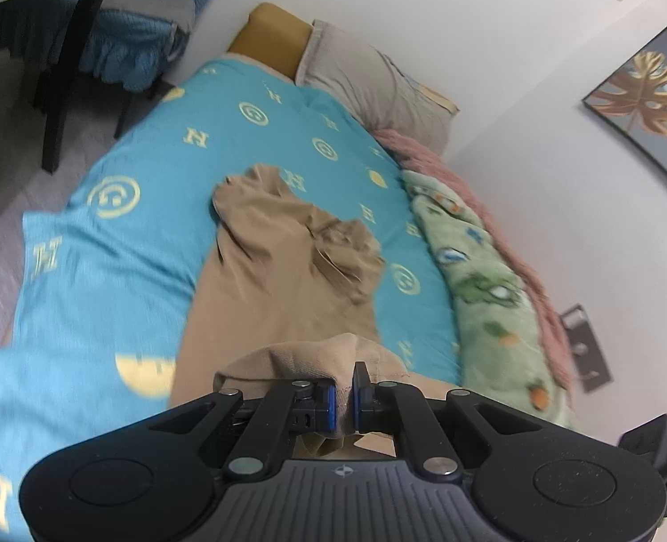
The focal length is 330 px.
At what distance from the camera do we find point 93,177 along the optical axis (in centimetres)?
36.1

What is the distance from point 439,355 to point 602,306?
22.75 inches

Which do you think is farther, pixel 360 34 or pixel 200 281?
pixel 360 34

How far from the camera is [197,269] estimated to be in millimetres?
351

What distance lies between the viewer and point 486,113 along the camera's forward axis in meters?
1.29

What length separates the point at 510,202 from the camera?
1.13m

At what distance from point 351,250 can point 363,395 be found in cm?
39.9

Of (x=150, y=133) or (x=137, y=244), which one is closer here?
(x=137, y=244)

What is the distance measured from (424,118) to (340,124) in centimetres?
39.0

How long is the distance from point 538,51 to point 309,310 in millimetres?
1526

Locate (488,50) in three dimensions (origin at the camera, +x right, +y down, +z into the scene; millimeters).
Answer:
(641, -945, 1060)

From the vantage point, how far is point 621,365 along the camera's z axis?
603 mm

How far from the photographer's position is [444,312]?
27.96 inches

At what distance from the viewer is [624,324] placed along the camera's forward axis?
0.64m

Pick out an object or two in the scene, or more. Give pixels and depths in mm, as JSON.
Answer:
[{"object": "green patterned blanket", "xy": [488, 282], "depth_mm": 723}, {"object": "tan garment", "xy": [279, 282], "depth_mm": 402}, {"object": "turquoise bed sheet", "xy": [120, 246], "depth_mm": 300}, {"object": "grey pillow", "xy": [368, 86], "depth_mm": 1009}]

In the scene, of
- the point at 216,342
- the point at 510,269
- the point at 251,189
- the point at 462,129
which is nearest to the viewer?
the point at 216,342

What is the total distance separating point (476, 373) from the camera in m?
0.56

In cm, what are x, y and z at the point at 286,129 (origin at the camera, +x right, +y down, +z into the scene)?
(-11.0, -33.0, 72.0)
